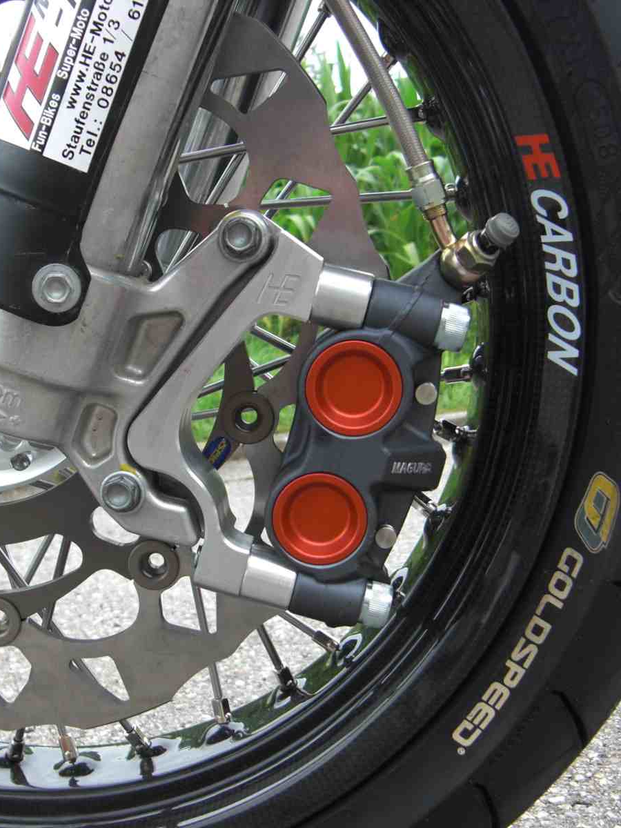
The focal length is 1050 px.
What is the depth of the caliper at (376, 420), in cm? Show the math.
Edge pixels: (490, 218), (373, 582)
Real size ≈ 14.0 cm
Apparent size = √((490 - 373)² + (582 - 218)²) = 382 px
Distance = focal length · real size / apparent size = 1050 · 14.0 / 382 = 38.5 cm
